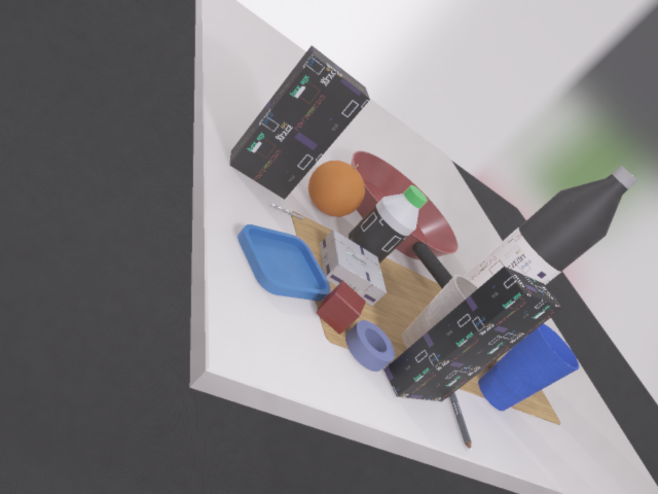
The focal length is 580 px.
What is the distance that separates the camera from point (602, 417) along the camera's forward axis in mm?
1021

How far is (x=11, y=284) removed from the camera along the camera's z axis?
4.652 ft

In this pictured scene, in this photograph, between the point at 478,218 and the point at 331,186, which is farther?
the point at 478,218

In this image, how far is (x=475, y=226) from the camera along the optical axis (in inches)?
53.86

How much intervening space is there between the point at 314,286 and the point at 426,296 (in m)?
0.264

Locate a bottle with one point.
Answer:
[389, 222]

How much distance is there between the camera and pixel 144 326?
1.613 metres

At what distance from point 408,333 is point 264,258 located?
21.0cm

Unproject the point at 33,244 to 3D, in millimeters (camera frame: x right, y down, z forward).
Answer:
(-798, -7, 1553)

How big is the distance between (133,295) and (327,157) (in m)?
0.913

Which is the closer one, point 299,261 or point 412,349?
point 412,349

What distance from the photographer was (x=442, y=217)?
3.506 ft

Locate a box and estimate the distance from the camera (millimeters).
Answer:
(352, 267), 700 millimeters

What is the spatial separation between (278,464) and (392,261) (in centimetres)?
94.6

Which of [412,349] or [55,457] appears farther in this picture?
[55,457]

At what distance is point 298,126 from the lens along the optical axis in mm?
718

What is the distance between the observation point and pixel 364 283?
2.309ft

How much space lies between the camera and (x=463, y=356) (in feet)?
1.975

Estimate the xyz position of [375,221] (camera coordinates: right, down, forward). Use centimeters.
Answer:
(6.1, -3.3, 75.9)
